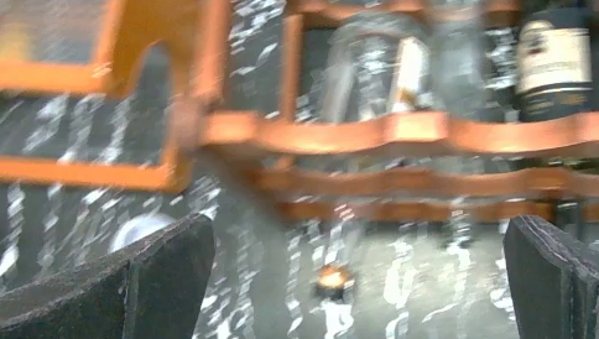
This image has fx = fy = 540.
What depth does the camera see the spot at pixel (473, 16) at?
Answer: 493 millimeters.
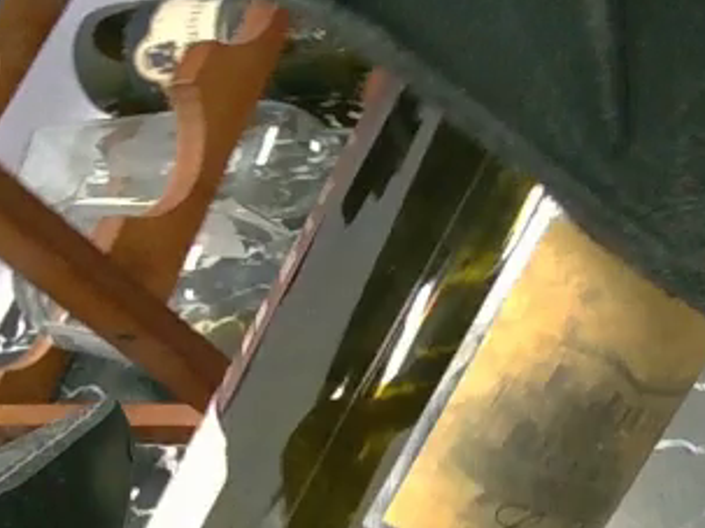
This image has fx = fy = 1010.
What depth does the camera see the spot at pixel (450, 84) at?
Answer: 130 millimeters.
